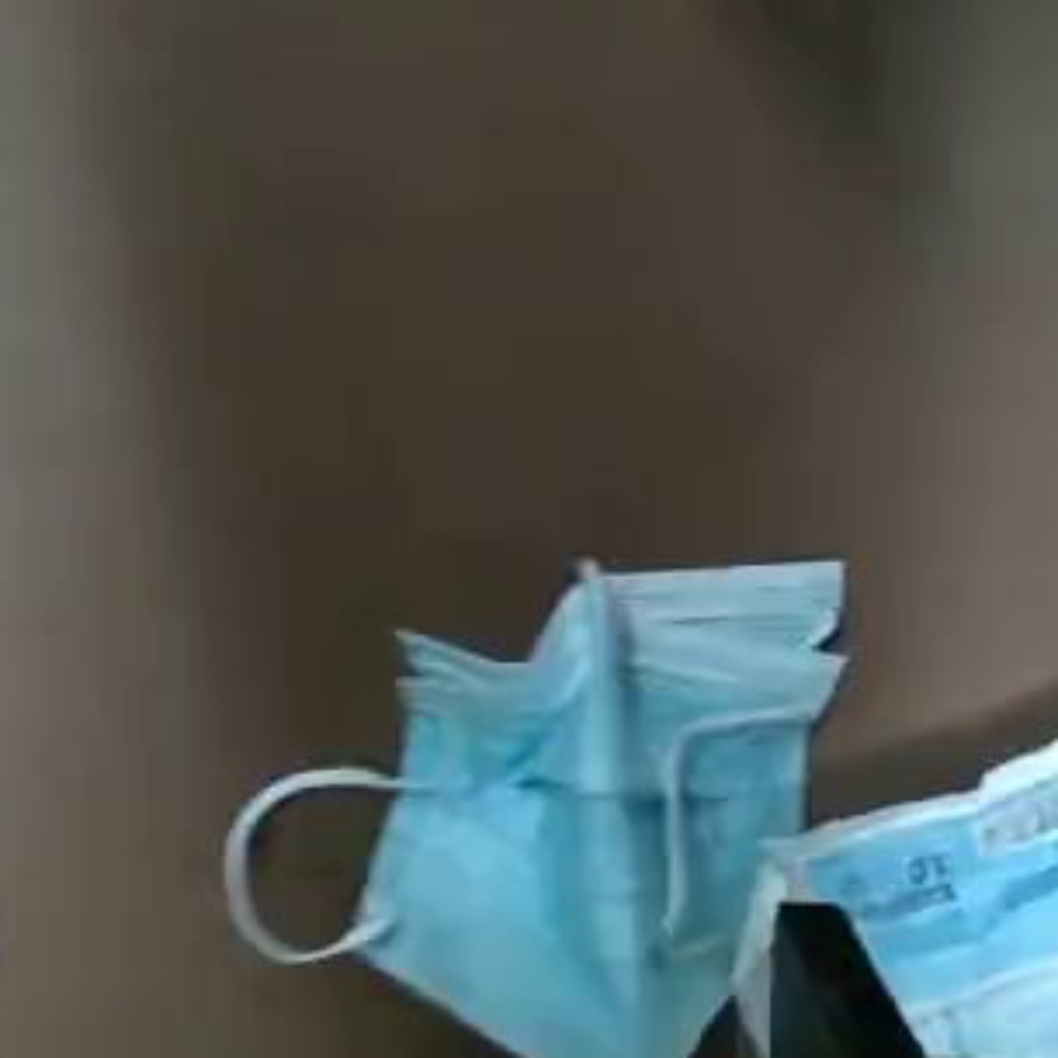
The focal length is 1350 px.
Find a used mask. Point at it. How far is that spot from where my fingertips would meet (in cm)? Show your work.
Where the fingertips would meet: pixel (385, 924), depth ≈ 15.6 cm
Used mask: pixel (594, 761), depth ≈ 28.8 cm
Ahead = object depth - fingertip depth = 28.8 - 15.6 = 13.2 cm
Right of the fingertips ≈ 3.8 cm
Down from the fingertips ≈ 0.8 cm
Total distance = √(ahead² + right² + down²) = √(13.2² + 3.8² + 0.8²) = 13.8 cm
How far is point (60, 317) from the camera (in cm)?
27.6
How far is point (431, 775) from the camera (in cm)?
31.4
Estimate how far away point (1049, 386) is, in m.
0.308
